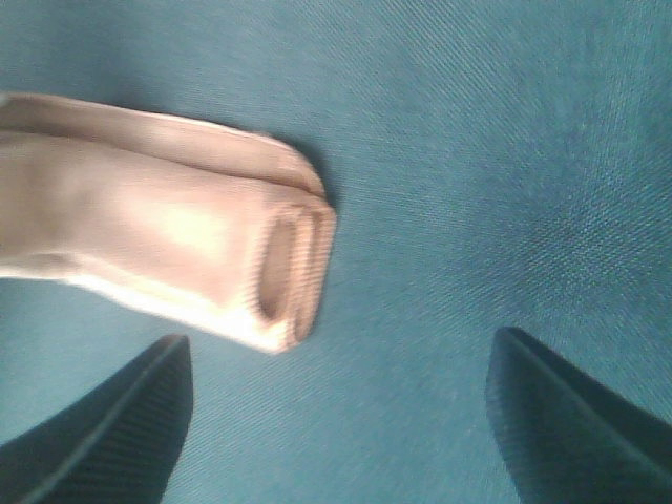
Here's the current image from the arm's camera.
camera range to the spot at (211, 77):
28.7 cm
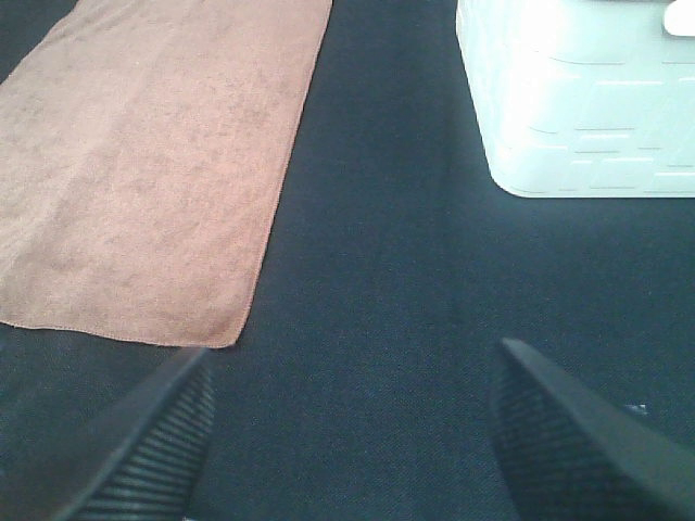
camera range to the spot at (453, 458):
33.1 cm
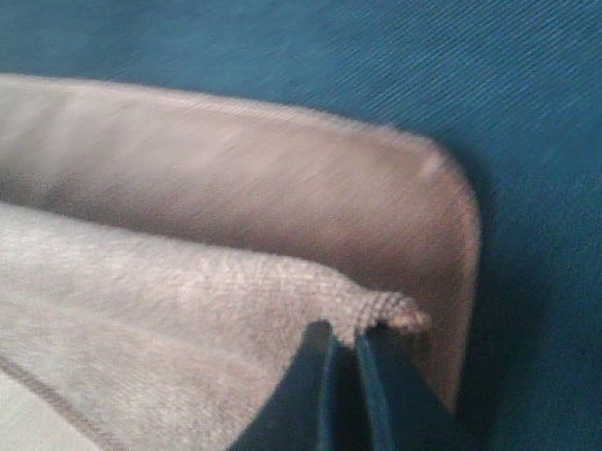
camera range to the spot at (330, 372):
9.7 cm
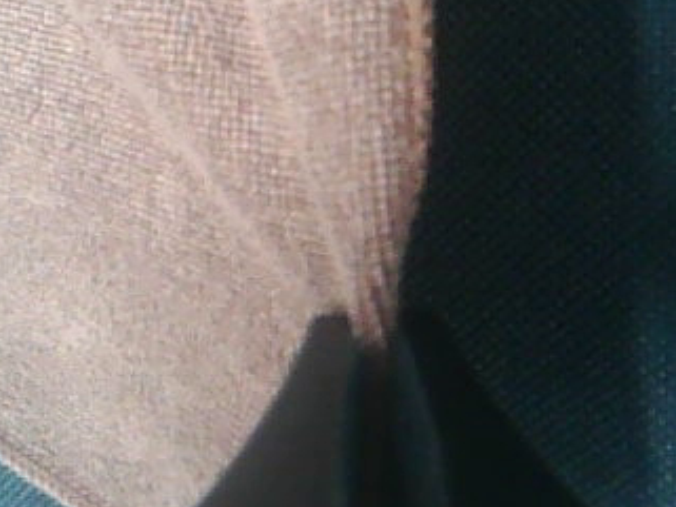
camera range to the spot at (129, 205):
16.4 cm
